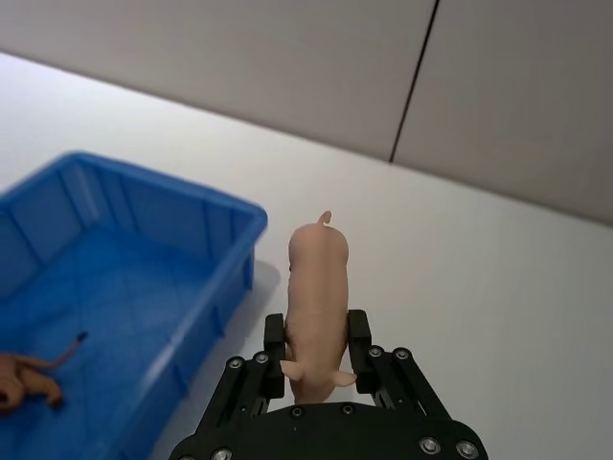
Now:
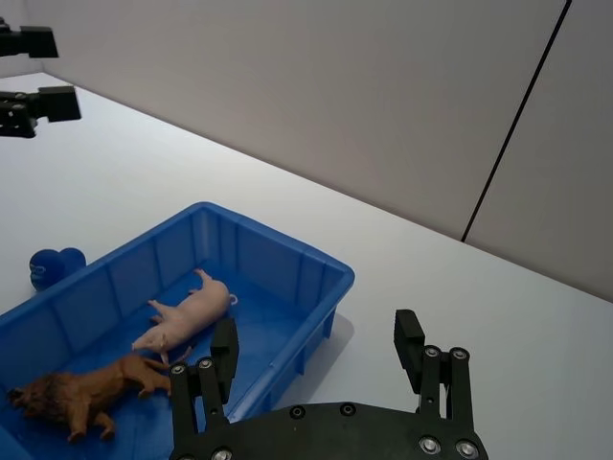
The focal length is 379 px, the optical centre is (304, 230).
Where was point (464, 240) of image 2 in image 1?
[392, 159]
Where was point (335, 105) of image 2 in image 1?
[230, 19]
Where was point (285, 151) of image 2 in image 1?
[183, 83]
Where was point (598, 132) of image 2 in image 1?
[516, 23]
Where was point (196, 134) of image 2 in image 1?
[73, 73]
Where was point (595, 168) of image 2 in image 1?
[514, 65]
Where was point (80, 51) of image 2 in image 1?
out of view
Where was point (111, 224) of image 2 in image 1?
out of view
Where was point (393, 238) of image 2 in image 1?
[315, 168]
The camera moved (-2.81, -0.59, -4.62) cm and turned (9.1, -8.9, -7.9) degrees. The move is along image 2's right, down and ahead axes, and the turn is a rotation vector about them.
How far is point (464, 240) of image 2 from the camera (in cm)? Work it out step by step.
Match in image 1: (392, 159)
Lens distortion: small
Corrected for the turn = (392, 159) rotated by (-9.1, 8.9, 7.9) degrees = (460, 235)
Shift in y = 235 - 240 = -5 px, too small to triangulate
Depth ≈ 50.4 cm
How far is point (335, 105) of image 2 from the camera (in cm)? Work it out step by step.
Match in image 1: (230, 19)
Lens distortion: small
Corrected for the turn = (230, 19) rotated by (-9.1, 8.9, 7.9) degrees = (316, 90)
Shift in x = 316 - 335 = -19 px
Pixels from centre = 316 - 304 = 12 px
Depth = (focal length · move right - pixels from centre · move ahead) / shift = (379 · (-2.81) - 12 · (-4.62)) / (-19) = (-1064.99 - (-55.44)) / (-19) = -1009.55 / (-19) = 53.1 cm
